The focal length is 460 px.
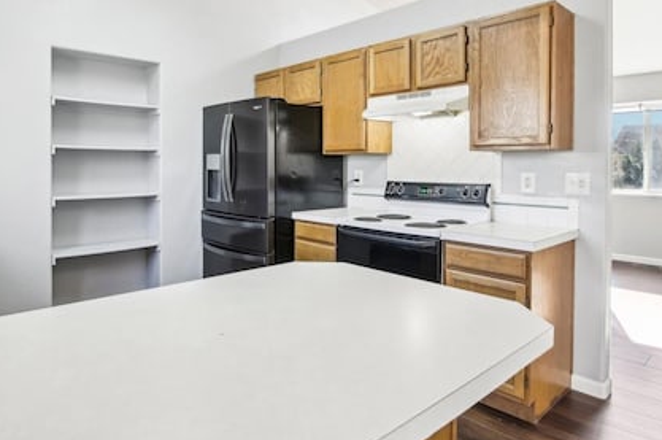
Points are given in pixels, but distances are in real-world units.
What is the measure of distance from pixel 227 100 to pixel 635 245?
5578 mm

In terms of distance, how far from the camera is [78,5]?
3025 mm

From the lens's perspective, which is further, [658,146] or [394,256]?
[658,146]

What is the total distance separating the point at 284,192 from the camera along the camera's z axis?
3.44 m

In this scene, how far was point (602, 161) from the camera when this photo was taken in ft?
8.58

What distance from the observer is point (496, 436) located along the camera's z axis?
239cm

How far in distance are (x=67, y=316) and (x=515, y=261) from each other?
1994mm

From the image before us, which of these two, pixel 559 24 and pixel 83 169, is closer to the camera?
pixel 559 24

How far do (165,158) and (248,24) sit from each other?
1.50 meters

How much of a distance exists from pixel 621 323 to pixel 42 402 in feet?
14.6

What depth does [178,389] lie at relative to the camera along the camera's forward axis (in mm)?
712

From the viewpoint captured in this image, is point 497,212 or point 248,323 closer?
point 248,323

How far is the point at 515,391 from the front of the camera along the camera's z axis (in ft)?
8.13

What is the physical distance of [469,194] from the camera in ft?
10.1

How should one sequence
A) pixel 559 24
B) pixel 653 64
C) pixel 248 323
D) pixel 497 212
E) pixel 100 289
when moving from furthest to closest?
pixel 653 64
pixel 100 289
pixel 497 212
pixel 559 24
pixel 248 323

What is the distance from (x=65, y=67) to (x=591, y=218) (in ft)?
12.0

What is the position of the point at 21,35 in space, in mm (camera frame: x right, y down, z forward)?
(-2082, -1235, 2800)

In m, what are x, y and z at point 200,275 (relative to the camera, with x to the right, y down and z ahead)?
(-1.14, 0.47, 3.97)

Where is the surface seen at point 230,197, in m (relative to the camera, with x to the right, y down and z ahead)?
(-0.80, -0.18, 3.56)

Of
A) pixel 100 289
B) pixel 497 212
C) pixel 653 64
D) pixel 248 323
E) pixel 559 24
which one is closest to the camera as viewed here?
pixel 248 323

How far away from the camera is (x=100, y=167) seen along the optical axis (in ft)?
11.5

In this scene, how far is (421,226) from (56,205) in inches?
104

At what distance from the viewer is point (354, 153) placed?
11.8 feet
